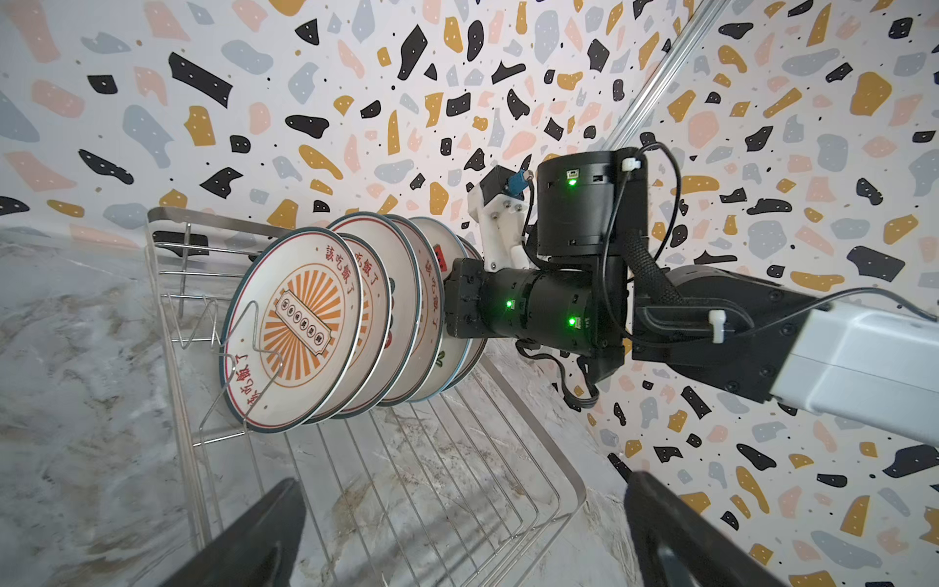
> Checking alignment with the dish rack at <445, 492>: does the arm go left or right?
Left.
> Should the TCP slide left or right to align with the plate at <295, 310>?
Left.
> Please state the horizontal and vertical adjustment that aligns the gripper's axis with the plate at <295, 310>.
0.161 m left, then 0.058 m down.
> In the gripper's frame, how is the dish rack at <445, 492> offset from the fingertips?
0.022 m left, then 0.263 m down, then 0.185 m forward.
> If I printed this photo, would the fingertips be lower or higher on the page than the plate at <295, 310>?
Lower.
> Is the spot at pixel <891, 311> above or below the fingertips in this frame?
Above.
